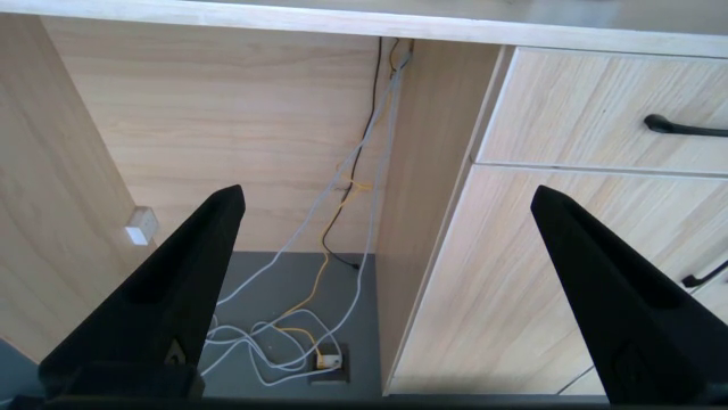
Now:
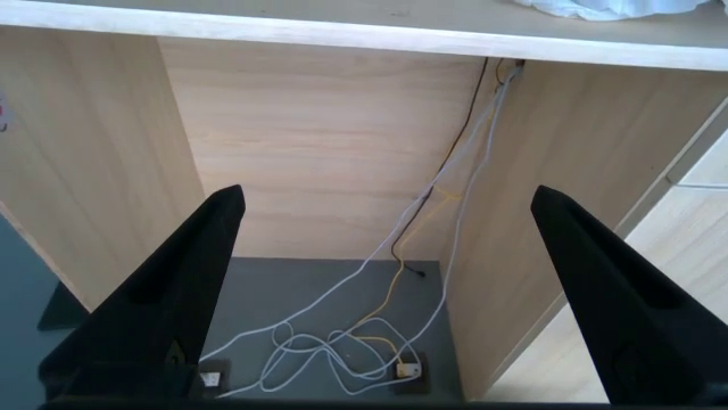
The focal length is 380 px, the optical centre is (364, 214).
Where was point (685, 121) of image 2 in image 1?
[476, 97]
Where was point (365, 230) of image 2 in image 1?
[294, 222]
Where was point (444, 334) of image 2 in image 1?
[370, 326]
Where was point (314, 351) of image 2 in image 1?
[235, 342]
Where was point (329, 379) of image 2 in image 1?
[247, 370]
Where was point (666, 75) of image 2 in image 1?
[469, 52]
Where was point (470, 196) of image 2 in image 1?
[386, 186]
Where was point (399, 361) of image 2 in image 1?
[318, 352]
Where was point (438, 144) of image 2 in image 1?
[349, 133]
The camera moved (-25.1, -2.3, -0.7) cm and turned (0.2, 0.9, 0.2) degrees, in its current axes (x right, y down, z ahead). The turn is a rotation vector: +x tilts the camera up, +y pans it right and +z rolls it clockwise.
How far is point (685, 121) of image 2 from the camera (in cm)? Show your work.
Same point in image 1: (476, 97)
Lens distortion: small
Without the rotation = (476, 97) rotated by (-0.2, -0.9, -0.2) degrees = (469, 99)
Parallax in x = 469 - 685 = -216 px
Pixels from centre = 469 - 364 = 105 px
Depth = (focal length * move right - pixels from centre * move ahead) / parallax = (380 * (-25.1) - 105 * (-0.7)) / (-216) = (-9538 - (-73.5)) / (-216) = -9464.5 / (-216) = 43.8 cm
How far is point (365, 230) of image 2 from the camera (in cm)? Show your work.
Same point in image 1: (294, 222)
Lens distortion: small
Without the rotation = (294, 222) rotated by (-0.2, -0.9, -0.2) degrees = (288, 224)
Parallax in x = 288 - 365 = -77 px
Pixels from centre = 288 - 364 = -76 px
Depth = (focal length * move right - pixels from centre * move ahead) / parallax = (380 * (-25.1) - (-76) * (-0.7)) / (-77) = (-9538 - 53.2) / (-77) = -9591.2 / (-77) = 124.6 cm
